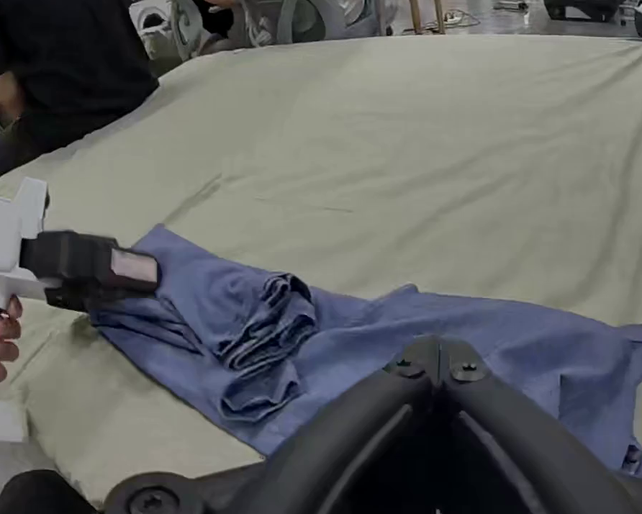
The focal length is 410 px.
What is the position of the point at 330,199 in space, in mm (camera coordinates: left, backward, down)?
(-10, -441, -61)

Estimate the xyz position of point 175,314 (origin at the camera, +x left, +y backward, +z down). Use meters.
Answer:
(0.115, -0.318, 0.048)

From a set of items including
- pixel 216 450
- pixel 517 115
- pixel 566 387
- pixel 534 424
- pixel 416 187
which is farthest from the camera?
pixel 517 115

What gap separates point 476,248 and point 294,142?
1.107 feet

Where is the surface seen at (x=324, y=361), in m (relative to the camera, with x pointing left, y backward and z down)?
(0.000, -0.257, 0.065)

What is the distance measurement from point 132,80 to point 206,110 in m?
0.380

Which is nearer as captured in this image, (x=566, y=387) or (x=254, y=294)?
(x=566, y=387)

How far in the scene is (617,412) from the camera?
168 mm

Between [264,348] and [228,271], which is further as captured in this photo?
[228,271]

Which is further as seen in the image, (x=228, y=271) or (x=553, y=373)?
(x=228, y=271)

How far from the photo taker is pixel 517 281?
292 millimetres

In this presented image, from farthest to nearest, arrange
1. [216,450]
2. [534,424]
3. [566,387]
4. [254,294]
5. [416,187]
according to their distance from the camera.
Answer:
[416,187]
[254,294]
[216,450]
[566,387]
[534,424]

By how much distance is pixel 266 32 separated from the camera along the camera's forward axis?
4.216 ft

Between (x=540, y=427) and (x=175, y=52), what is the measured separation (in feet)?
7.703

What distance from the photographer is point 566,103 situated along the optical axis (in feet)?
1.607

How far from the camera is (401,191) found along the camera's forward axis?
16.64 inches

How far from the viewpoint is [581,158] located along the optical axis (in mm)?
384

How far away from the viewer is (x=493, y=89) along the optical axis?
58.4 centimetres

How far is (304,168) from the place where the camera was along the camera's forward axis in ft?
1.677

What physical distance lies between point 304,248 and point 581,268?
0.245 metres

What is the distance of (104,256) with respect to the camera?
1.045ft

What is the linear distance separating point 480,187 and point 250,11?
124.5 centimetres

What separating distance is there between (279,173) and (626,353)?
428 millimetres
